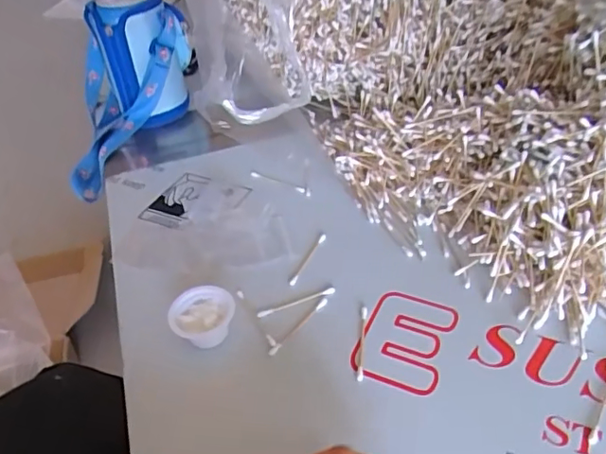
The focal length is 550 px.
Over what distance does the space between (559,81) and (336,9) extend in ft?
0.879

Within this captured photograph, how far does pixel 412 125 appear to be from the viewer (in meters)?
0.585

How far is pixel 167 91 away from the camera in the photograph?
0.738 meters

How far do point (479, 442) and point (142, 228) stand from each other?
39.2 centimetres

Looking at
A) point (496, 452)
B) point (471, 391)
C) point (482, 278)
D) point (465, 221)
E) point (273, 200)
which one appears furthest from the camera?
point (273, 200)

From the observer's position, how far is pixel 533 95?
0.520 metres

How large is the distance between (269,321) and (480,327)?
0.178 metres

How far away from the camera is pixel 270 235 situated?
55.3cm

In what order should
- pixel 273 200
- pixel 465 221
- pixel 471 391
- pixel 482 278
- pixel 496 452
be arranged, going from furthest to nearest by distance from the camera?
pixel 273 200
pixel 465 221
pixel 482 278
pixel 471 391
pixel 496 452

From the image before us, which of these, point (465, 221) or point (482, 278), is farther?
point (465, 221)

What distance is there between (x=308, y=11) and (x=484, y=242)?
0.348 meters

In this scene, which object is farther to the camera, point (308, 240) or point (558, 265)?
point (308, 240)

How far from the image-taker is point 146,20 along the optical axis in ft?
2.207

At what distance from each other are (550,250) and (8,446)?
0.431m

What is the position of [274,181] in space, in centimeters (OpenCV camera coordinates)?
(-3.3, -5.2, 62.2)

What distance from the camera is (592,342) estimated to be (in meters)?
0.425

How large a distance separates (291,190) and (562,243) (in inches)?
11.29

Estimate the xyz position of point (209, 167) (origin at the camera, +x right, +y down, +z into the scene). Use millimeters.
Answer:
(-111, -70, 653)

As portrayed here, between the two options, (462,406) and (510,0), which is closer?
(462,406)

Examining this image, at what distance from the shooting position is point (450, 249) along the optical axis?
52.2 centimetres

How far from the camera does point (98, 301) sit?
1204 millimetres

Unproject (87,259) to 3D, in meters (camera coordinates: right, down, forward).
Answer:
(-0.481, 0.073, 1.220)

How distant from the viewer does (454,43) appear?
25.82 inches
